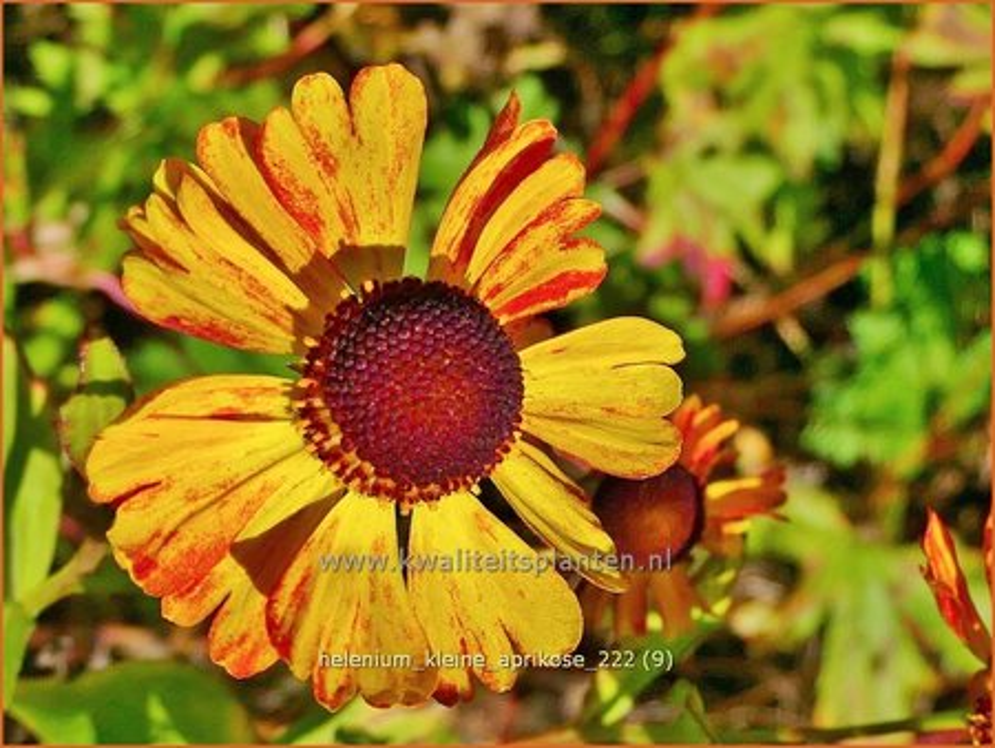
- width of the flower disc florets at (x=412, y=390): 19 millimeters
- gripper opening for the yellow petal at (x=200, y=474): 13 millimeters
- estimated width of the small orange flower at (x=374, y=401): 53 millimeters
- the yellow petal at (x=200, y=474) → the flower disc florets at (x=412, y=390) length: 19 millimeters
